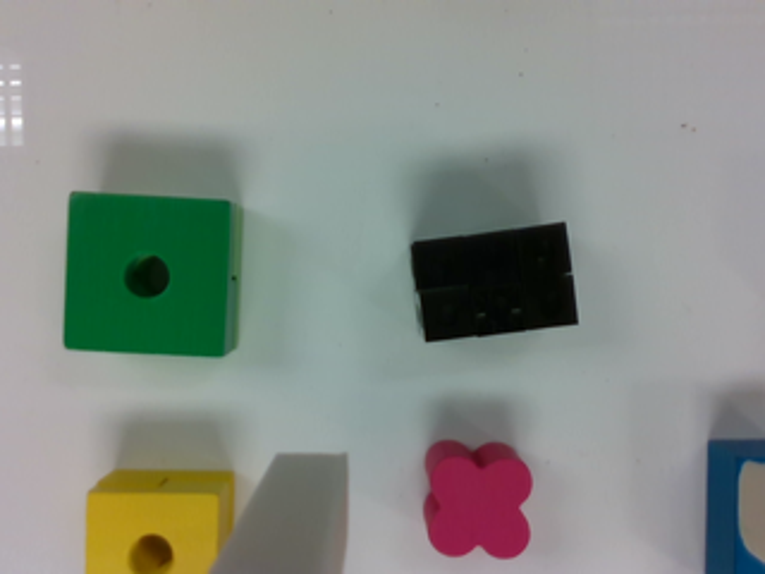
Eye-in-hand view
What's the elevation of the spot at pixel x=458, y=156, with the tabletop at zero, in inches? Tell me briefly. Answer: Its height is 0.0 in.
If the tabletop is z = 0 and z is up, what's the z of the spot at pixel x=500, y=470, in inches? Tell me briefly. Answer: It's 1.0 in up.
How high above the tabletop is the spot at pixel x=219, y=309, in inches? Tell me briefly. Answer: It's 1.1 in up.
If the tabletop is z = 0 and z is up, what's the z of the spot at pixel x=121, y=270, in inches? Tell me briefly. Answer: It's 1.1 in up.
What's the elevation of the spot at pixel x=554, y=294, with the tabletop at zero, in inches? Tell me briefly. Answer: It's 1.4 in up.
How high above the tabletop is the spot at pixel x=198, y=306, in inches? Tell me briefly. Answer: It's 1.1 in up.
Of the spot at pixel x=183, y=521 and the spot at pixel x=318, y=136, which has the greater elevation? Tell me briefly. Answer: The spot at pixel x=183, y=521 is higher.
